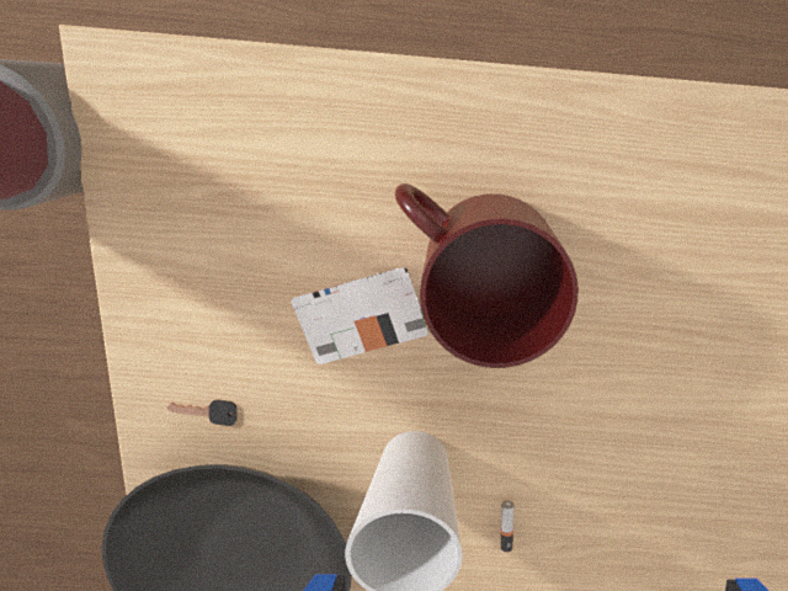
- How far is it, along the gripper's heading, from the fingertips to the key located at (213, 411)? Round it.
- 28 cm
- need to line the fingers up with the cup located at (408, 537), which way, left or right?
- left
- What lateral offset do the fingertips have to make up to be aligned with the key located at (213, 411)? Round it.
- 21 cm left
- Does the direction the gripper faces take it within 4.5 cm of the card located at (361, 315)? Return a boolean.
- false
